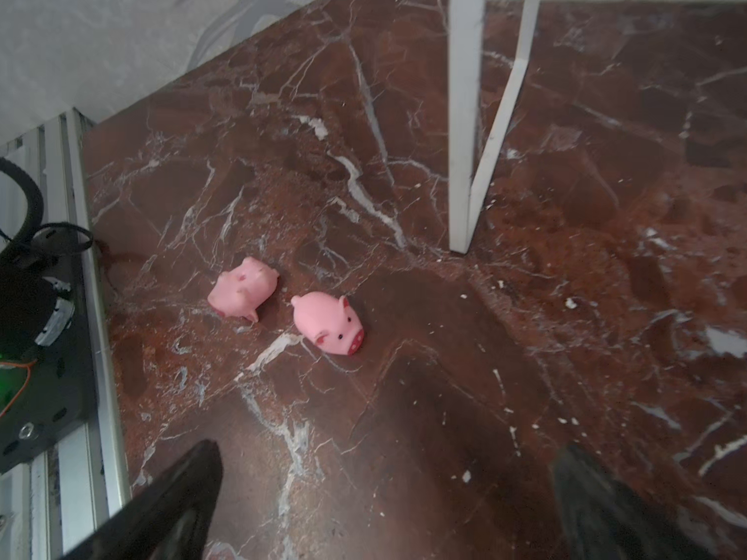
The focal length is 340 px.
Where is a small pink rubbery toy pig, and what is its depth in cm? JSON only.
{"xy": [326, 319], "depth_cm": 20.8}
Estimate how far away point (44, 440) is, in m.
0.23
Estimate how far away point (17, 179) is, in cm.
27.4
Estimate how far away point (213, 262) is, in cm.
28.2
